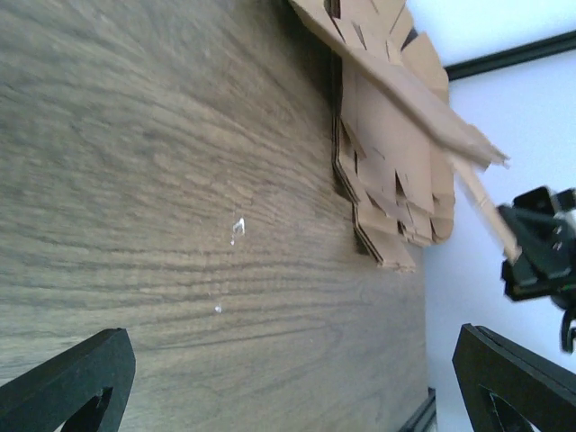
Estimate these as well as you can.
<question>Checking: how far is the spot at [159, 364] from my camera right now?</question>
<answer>19.5 centimetres</answer>
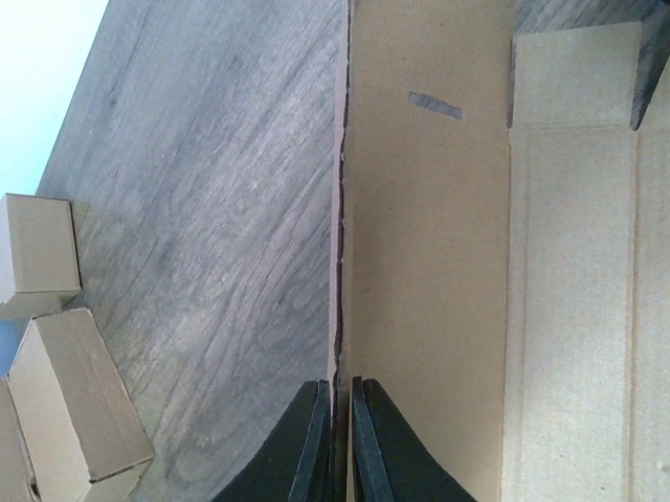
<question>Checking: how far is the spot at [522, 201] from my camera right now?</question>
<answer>18.3 centimetres</answer>
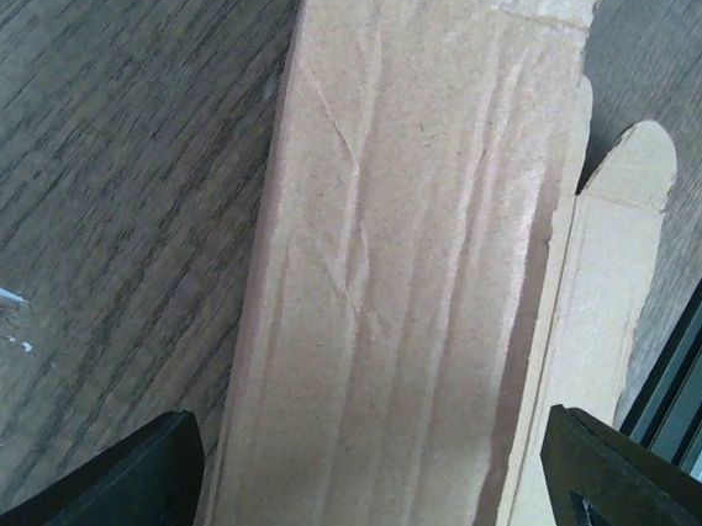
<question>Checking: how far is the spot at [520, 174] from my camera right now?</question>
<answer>8.4 centimetres</answer>
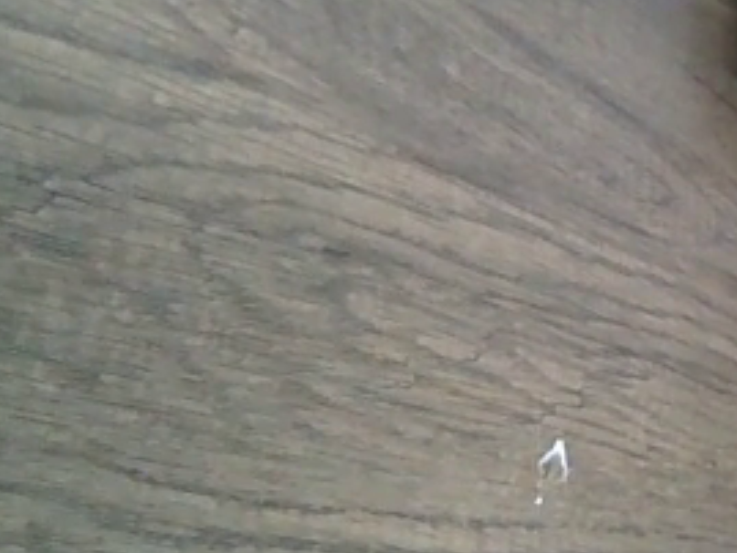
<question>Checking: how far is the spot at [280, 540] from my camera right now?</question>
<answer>25.2 centimetres</answer>
